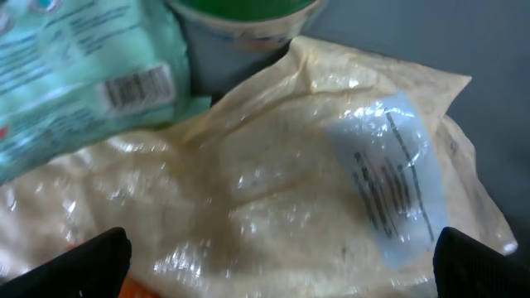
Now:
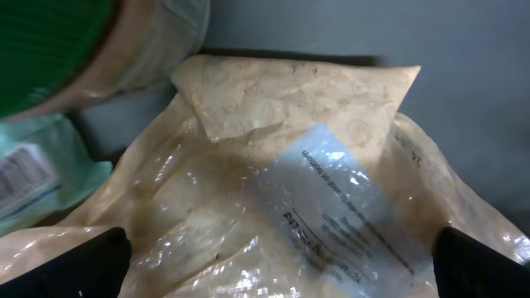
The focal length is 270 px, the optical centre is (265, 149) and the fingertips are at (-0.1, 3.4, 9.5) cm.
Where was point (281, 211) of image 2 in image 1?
[353, 150]
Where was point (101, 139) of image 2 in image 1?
[203, 80]
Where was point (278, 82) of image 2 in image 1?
[373, 60]
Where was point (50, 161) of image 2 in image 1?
[174, 82]
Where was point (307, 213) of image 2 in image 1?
[373, 154]
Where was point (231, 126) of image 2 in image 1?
[332, 81]
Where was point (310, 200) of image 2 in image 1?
[379, 144]
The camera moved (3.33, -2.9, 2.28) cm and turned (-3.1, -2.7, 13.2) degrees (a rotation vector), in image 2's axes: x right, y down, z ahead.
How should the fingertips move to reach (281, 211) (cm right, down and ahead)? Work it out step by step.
Same point in image 1: (353, 150)
Lens distortion: small
Without the rotation = (353, 150) rotated by (3.1, 2.7, -13.2) degrees = (364, 113)
Disparity in y = 113 - 211 = -98 px
Pixels from centre = 113 - 149 = -36 px
Depth = (focal length · move down - pixels from centre · move ahead) / disparity = (270 · (-2.9) - (-36) · 2.28) / (-98) = (-783 - (-82.08)) / (-98) = -700.92 / (-98) = 7.2 cm
Right of the camera = (x - centre x) · depth / focal length = (281 - 265) · 7.2 / 270 = 0.4 cm
Down from the camera = (y - centre y) · depth / focal length = (211 - 149) · 7.2 / 270 = 1.7 cm
From the fingertips = (right, down, depth) - fingertips = (0.4, 1.7, 7.2) - (-0.1, 3.4, 9.5) = (0.5, -1.7, -2.3) cm
Between the fingers? no
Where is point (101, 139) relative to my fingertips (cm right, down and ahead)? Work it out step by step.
Same point in image 1: (203, 80)
Lens distortion: small
Without the rotation = (203, 80) rotated by (3.1, 2.7, -13.2) degrees = (200, 80)
Disparity in x = 200 - 101 = 99 px
Pixels from centre = 200 - 265 = -65 px
Depth = (focal length · move right - pixels from centre · move ahead) / disparity = (270 · 3.33 - (-65) · 2.28) / 99 = (899.1 - (-148.2)) / 99 = 1047.3 / 99 = 10.6 cm
Right of the camera = (x - centre x) · depth / focal length = (101 - 265) · 10.6 / 270 = -6.4 cm
Down from the camera = (y - centre y) · depth / focal length = (139 - 149) · 10.6 / 270 = -0.4 cm
From the fingertips = (right, down, depth) - fingertips = (-6.4, -0.4, 10.6) - (-0.1, 3.4, 9.5) = (-6.3, -3.8, 1.1) cm
Between the fingers? no
